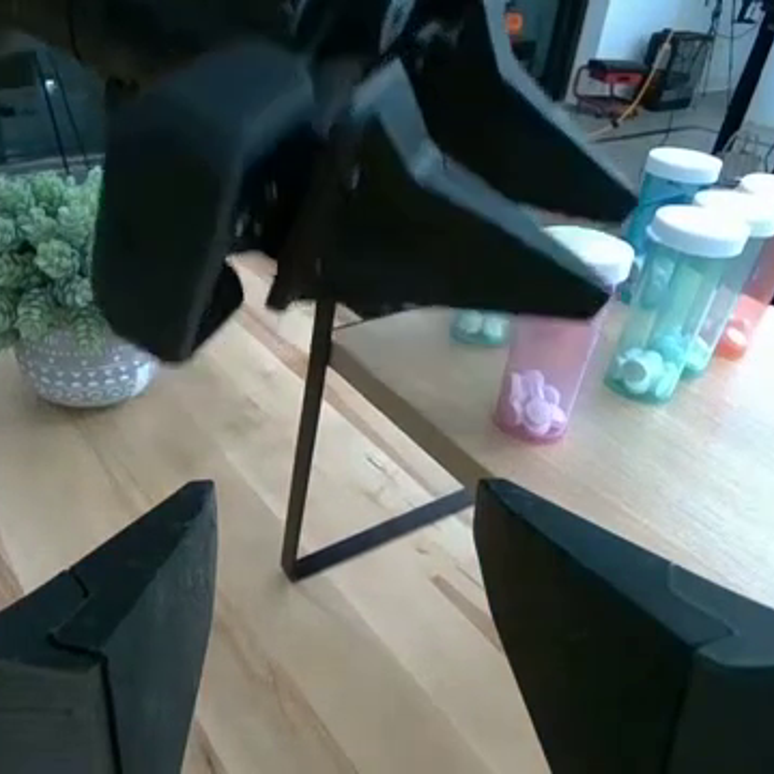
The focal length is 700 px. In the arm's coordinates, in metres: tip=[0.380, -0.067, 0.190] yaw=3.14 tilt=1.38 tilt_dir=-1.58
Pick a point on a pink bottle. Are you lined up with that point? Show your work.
Pink bottle: at (551, 342)
Where the gripper would land if it went straight down: below the picture
Error right in the picture ≈ 0.062 m
Error up in the picture ≈ 0.089 m
Picture right, in the arm's axes = (cos(yaw), sin(yaw)) = (cos(3.14), sin(3.14)) = (-1.000, 0.002)
Picture up, in the arm's axes = (-sin(yaw), cos(yaw)) = (-0.002, -1.000)
Move = error right × picture right + error up × picture up = 0.062 × (-1.000, 0.002) + 0.089 × (-0.002, -1.000) = (-0.062, -0.089) m
Target = tip + move = (0.380, -0.067) + (-0.062, -0.089) = (0.318, -0.156) m
Length of the move = √((-0.062)² + (-0.089)²) = 0.108 m
Lined up (within 0.02 m)? 0.108 ≥ 0.02, so no
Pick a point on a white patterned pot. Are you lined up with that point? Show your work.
White patterned pot: at (84, 377)
Where the gripper would land if it went straight down: below the picture
Error right in the picture ≈ -0.133 m
Error up in the picture ≈ 0.287 m
Picture right, in the arm's axes = (cos(yaw), sin(yaw)) = (cos(3.14), sin(3.14)) = (-1.000, 0.002)
Picture up, in the arm's axes = (-sin(yaw), cos(yaw)) = (-0.002, -1.000)
Move = error right × picture right + error up × picture up = -0.133 × (-1.000, 0.002) + 0.287 × (-0.002, -1.000) = (0.132, -0.287) m
Target = tip + move = (0.380, -0.067) + (0.132, -0.287) = (0.512, -0.354) m
Length of the move = √(0.132² + (-0.287)²) = 0.316 m
Lined up (within 0.02 m)? 0.316 ≥ 0.02, so no
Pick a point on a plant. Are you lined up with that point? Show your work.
Plant: at (16, 282)
Where the gripper would land if it went straight down: below the picture
Error right in the picture ≈ -0.162 m
Error up in the picture ≈ 0.281 m
Picture right, in the arm's axes = (cos(yaw), sin(yaw)) = (cos(3.14), sin(3.14)) = (-1.000, 0.002)
Picture up, in the arm's axes = (-sin(yaw), cos(yaw)) = (-0.002, -1.000)
Move = error right × picture right + error up × picture up = -0.162 × (-1.000, 0.002) + 0.281 × (-0.002, -1.000) = (0.161, -0.281) m
Target = tip + move = (0.380, -0.067) + (0.161, -0.281) = (0.541, -0.348) m
Length of the move = √(0.161² + (-0.281)²) = 0.324 m
Lined up (within 0.02 m)? 0.324 ≥ 0.02, so no
